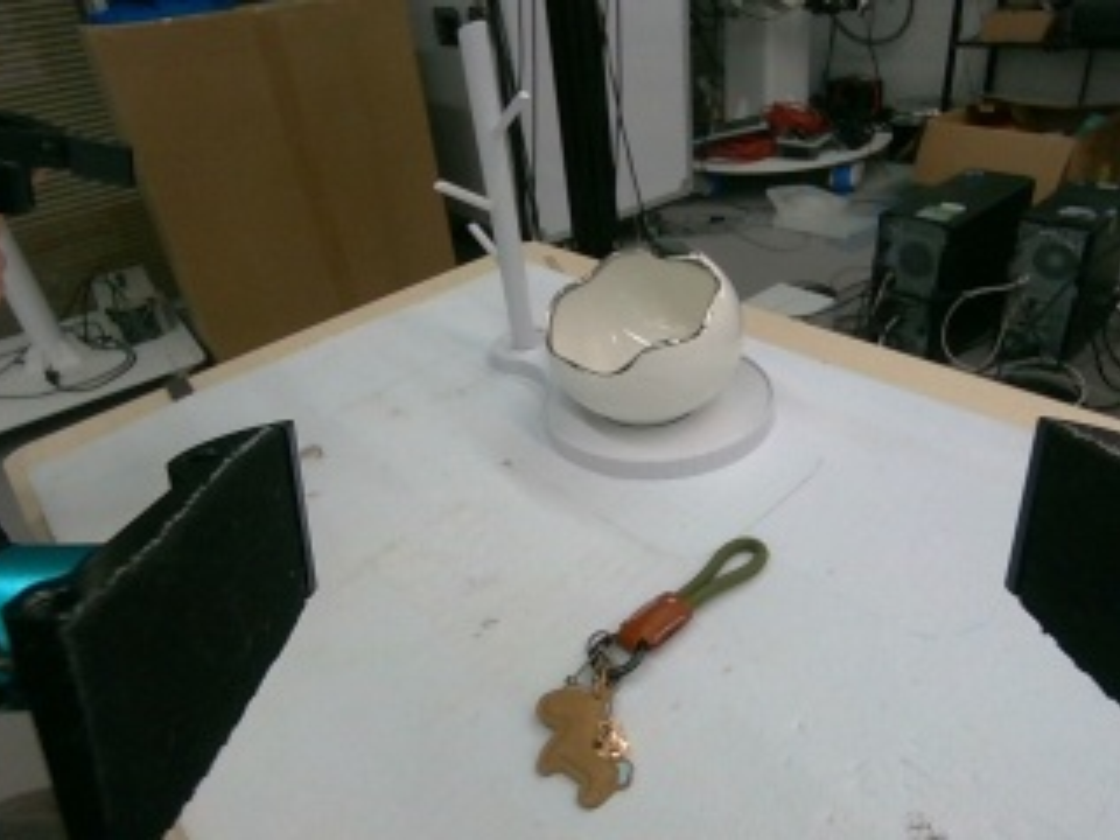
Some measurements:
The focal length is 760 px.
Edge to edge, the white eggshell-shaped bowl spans 13.1 centimeters.
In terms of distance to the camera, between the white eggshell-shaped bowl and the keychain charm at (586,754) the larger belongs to the white eggshell-shaped bowl.
